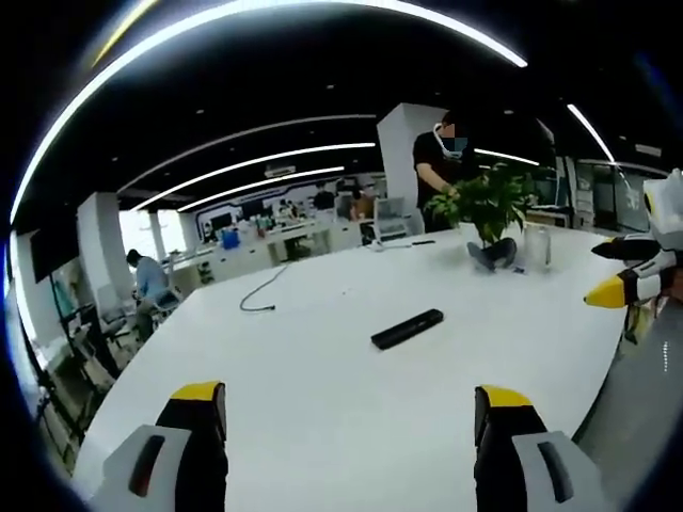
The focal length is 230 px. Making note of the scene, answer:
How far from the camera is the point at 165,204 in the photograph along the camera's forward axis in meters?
3.642

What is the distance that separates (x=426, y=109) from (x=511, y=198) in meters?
2.886

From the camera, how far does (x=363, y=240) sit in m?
2.760

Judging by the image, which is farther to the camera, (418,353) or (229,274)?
(229,274)

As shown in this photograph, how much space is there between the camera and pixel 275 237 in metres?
2.654

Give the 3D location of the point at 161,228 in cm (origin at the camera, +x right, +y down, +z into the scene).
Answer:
(-398.0, -93.4, 336.3)

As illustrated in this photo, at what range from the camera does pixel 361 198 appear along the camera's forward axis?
3.020 m

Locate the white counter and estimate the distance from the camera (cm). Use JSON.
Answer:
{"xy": [320, 406], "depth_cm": 26.3}

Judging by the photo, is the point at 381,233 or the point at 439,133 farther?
the point at 381,233

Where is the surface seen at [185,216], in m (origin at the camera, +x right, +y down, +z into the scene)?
(-3.898, -1.340, 4.048)

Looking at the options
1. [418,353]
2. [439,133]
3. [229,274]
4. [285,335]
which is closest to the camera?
[418,353]

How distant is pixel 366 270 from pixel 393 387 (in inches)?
21.40

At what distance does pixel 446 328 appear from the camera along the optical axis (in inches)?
15.12

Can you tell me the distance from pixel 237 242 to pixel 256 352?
2.898 meters

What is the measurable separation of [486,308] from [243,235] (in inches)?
126.85

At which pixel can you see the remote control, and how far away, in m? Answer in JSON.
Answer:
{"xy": [407, 329], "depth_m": 0.391}

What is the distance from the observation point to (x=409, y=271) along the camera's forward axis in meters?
0.711

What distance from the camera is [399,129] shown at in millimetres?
2708

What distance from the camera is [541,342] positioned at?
0.264 m
